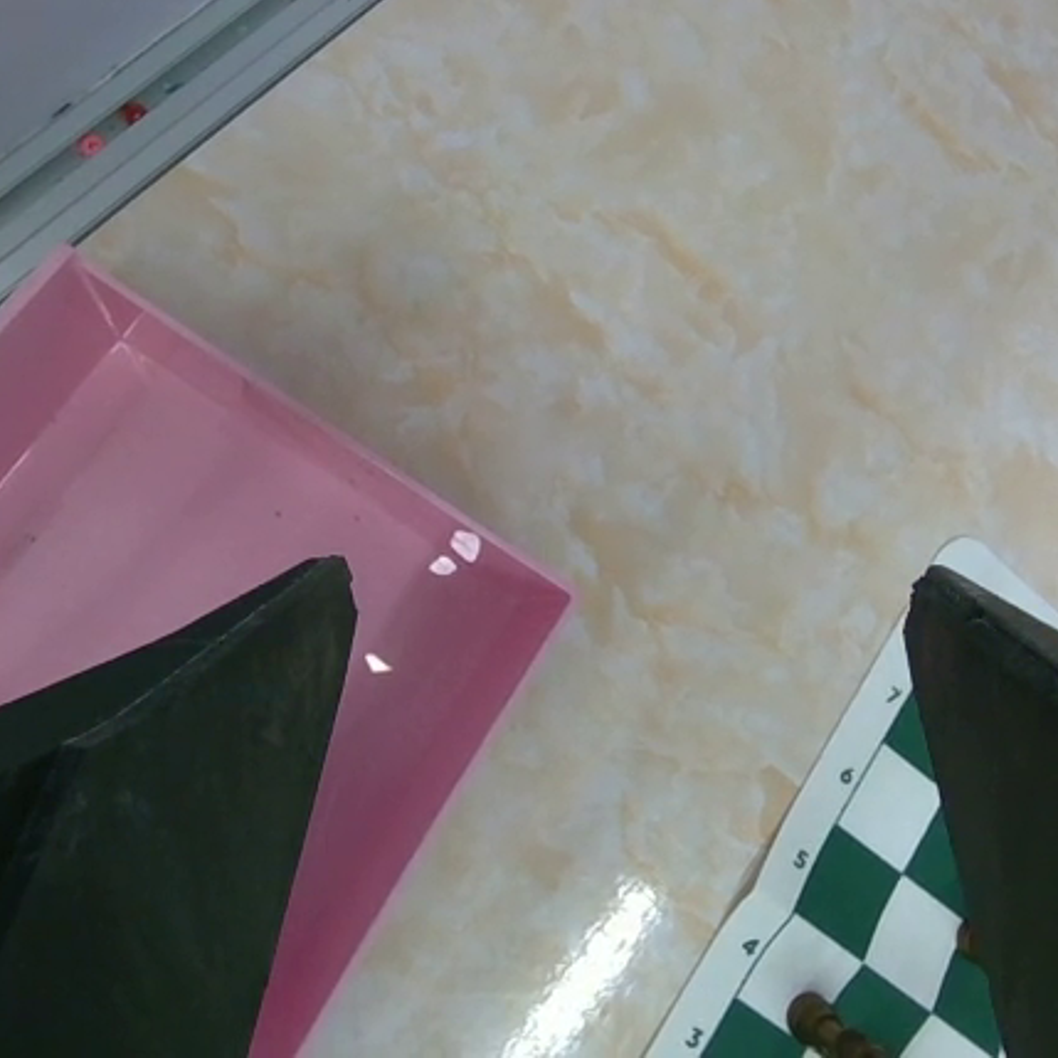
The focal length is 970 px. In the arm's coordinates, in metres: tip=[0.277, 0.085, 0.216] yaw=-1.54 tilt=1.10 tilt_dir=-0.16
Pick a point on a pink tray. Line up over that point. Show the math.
Pink tray: at (97, 479)
Where the gripper would land: (428, 625)
Error right in the picture: about -0.107 m
Error up in the picture: about 0.043 m
Picture right, in the arm's axes = (cos(yaw), sin(yaw)) = (cos(-1.54), sin(-1.54)) = (0.031, -1.000)
Picture up, in the arm's axes = (-sin(yaw), cos(yaw)) = (1.000, 0.031)
Move = error right * picture right + error up * picture up = -0.107 * (0.031, -1.000) + 0.043 * (1.000, 0.031) = (0.040, 0.108) m
Goal = tip + move = (0.277, 0.085) + (0.040, 0.108) = (0.317, 0.193) m
Distance to move = sqrt(0.040^2 + 0.108^2) = 0.115 m
Already lined up (within 0.02 m)? 0.115 >= 0.02, so no
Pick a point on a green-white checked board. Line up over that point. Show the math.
Green-white checked board: at (847, 916)
Where the gripper would land: (428, 625)
Error right in the picture: about 0.165 m
Error up in the picture: about -0.109 m
Picture right, in the arm's axes = (cos(yaw), sin(yaw)) = (cos(-1.54), sin(-1.54)) = (0.031, -1.000)
Picture up, in the arm's axes = (-sin(yaw), cos(yaw)) = (1.000, 0.031)
Move = error right * picture right + error up * picture up = 0.165 * (0.031, -1.000) + (-0.109) * (1.000, 0.031) = (-0.104, -0.168) m
Goal = tip + move = (0.277, 0.085) + (-0.104, -0.168) = (0.173, -0.083) m
Distance to move = sqrt((-0.104)^2 + (-0.168)^2) = 0.198 m
Already lined up (within 0.02 m)? 0.198 >= 0.02, so no
